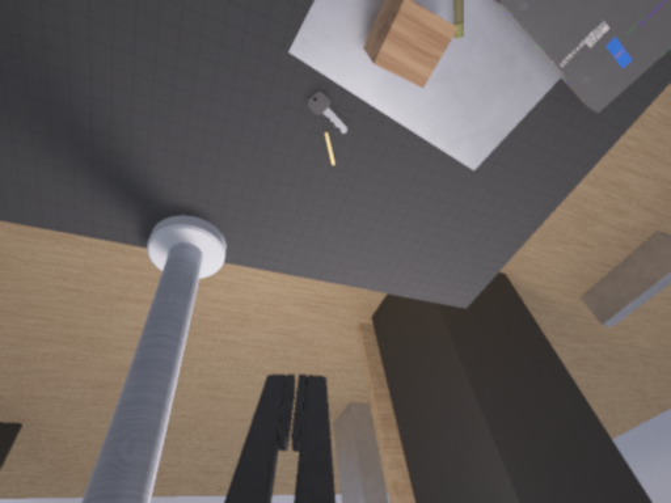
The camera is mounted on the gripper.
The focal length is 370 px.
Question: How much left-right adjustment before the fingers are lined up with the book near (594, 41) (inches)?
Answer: right by 9.7 in

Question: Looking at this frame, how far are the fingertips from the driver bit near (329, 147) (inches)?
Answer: roughly 13.4 in

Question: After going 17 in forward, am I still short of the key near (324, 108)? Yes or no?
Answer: no

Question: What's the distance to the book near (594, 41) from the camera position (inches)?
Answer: roughly 13.7 in

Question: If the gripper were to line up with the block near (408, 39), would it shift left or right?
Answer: right

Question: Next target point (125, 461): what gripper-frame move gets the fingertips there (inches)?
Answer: left by 5.2 in, then down by 6.7 in, then forward by 2.8 in

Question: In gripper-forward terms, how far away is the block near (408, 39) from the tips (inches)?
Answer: roughly 11.0 in

